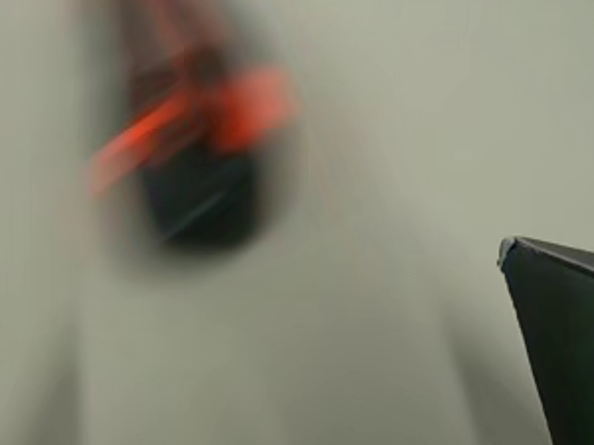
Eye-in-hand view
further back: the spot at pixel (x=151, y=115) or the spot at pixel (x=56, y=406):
spot at pixel (x=151, y=115)
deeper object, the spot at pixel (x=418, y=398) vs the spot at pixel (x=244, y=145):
spot at pixel (x=244, y=145)
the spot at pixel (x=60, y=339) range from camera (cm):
13
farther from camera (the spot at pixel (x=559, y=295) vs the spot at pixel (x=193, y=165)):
spot at pixel (x=193, y=165)
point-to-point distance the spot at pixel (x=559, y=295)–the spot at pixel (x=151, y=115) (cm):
9
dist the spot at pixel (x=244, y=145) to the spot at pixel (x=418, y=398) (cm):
6
